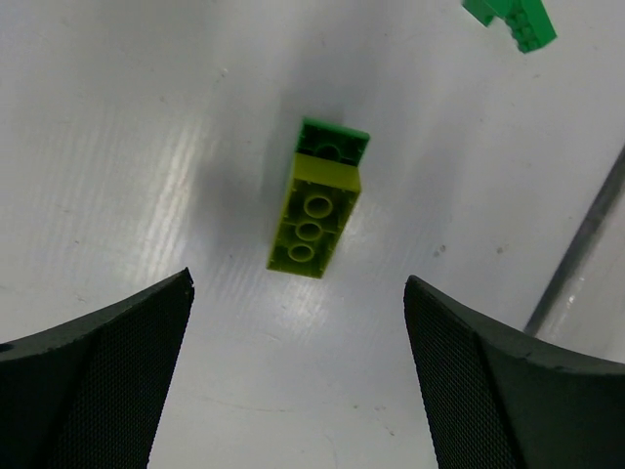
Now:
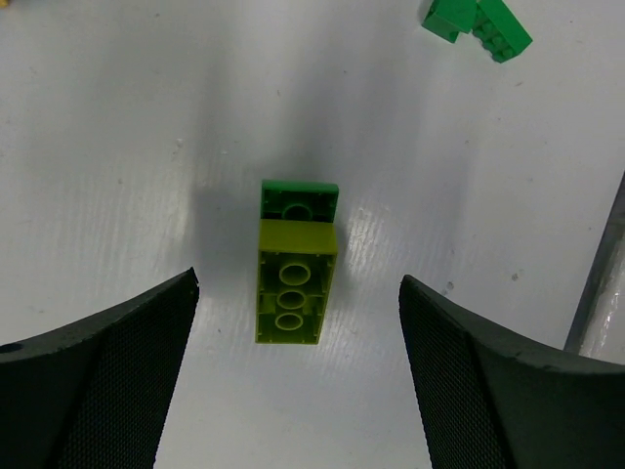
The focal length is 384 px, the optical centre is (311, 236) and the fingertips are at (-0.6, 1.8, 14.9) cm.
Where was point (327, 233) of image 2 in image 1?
[354, 173]
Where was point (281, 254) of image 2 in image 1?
[312, 184]
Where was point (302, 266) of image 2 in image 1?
[326, 199]
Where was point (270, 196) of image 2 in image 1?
[308, 133]
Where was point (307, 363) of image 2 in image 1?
[305, 298]
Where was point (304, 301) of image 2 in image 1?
[319, 234]
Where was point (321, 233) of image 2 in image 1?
[349, 172]
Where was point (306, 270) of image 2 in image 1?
[328, 204]
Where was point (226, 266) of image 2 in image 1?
[247, 196]
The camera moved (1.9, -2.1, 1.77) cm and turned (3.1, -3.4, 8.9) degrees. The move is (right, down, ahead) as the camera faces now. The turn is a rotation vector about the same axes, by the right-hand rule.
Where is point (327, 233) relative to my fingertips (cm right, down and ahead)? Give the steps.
In image 1: (354, 173)
Lens distortion: small
Corrected for the turn = (354, 173) rotated by (-3.1, 3.4, -8.9) degrees = (368, 186)
Shift in y = 186 − 233 = -47 px
Pixels from centre = 186 − 236 = -50 px
Depth = (focal length × move down − pixels from centre × move ahead) / shift = (384 × (-2.1) − (-50) × 1.77) / (-47) = (-806.4 − (-88.5)) / (-47) = -717.9 / (-47) = 15.3 cm
Right of the camera = (x − centre x) × depth / focal length = (327 − 311) × 15.3 / 384 = 0.6 cm
Down from the camera = (y − centre y) × depth / focal length = (233 − 236) × 15.3 / 384 = -0.1 cm
From the fingertips = (right, down, depth) − fingertips = (0.6, -0.1, 15.3) − (-0.6, 1.8, 14.9) = (1.2, -1.9, 0.4) cm
Between the fingers? no
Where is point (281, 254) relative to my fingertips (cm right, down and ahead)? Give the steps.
In image 1: (312, 184)
Lens distortion: small
Corrected for the turn = (312, 184) rotated by (-3.1, 3.4, -8.9) degrees = (328, 204)
Shift in y = 204 − 254 = -50 px
Pixels from centre = 204 − 236 = -32 px
Depth = (focal length × move down − pixels from centre × move ahead) / shift = (384 × (-2.1) − (-32) × 1.77) / (-50) = (-806.4 − (-56.64)) / (-50) = -749.76 / (-50) = 15.0 cm
Right of the camera = (x − centre x) × depth / focal length = (281 − 311) × 15.0 / 384 = -1.2 cm
Down from the camera = (y − centre y) × depth / focal length = (254 − 236) × 15.0 / 384 = 0.7 cm
From the fingertips = (right, down, depth) − fingertips = (-1.2, 0.7, 15.0) − (-0.6, 1.8, 14.9) = (-0.6, -1.1, 0.1) cm
Between the fingers? maybe
